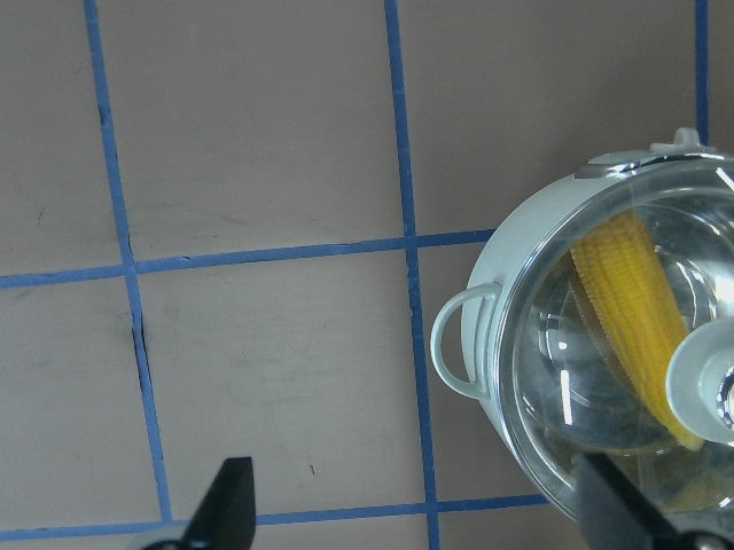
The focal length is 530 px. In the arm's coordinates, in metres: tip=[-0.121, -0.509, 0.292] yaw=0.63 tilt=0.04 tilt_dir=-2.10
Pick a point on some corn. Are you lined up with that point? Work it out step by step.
Corn: at (621, 272)
Going straight down, the gripper lands at: (397, 302)
Gap right in the image ≈ 0.147 m
Gap up in the image ≈ 0.037 m
Image right, in the arm's axes = (cos(yaw), sin(yaw)) = (cos(0.63), sin(0.63)) = (0.808, 0.589)
Image up, in the arm's axes = (-sin(yaw), cos(yaw)) = (-0.589, 0.808)
Move = gap right × image right + gap up × image up = 0.147 × (0.808, 0.589) + 0.037 × (-0.589, 0.808) = (0.097, 0.116) m
Target = tip + move = (-0.121, -0.509) + (0.097, 0.116) = (-0.024, -0.393) m
Distance to move = √(0.097² + 0.116²) = 0.151 m
Lined up (within 0.02 m)? 0.151 ≥ 0.02, so no
